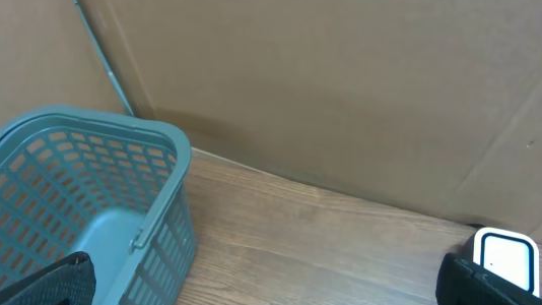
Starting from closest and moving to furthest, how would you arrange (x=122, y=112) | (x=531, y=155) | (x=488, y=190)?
(x=531, y=155) → (x=488, y=190) → (x=122, y=112)

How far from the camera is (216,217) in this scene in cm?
68.2

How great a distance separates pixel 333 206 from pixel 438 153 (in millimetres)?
231

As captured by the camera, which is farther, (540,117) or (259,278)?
(259,278)

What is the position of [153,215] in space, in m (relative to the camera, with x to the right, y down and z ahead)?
(-0.132, 0.070, 0.365)

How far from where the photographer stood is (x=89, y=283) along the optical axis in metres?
0.086

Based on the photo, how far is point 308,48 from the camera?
19.57 inches

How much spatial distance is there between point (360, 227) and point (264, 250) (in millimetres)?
195

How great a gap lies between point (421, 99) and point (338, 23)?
16.4cm

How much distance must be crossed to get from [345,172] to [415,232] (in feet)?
0.572

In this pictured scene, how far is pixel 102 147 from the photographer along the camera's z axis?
0.522m

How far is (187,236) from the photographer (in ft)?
1.707

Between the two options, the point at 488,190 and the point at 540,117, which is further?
the point at 488,190

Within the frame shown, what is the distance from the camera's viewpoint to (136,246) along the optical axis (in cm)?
34.2

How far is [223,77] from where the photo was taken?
24.22 inches

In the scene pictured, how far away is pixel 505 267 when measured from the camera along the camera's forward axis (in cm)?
51.7

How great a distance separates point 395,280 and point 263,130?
37.1cm

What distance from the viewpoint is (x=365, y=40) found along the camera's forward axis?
452 millimetres

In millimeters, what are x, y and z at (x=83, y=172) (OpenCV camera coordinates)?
(-336, 35, 577)

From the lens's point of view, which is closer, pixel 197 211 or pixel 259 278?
pixel 259 278

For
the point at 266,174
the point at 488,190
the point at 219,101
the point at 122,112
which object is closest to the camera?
the point at 488,190

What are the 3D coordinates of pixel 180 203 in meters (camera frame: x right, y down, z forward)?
(-0.126, 0.071, 0.452)

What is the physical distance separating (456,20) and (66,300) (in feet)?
1.487
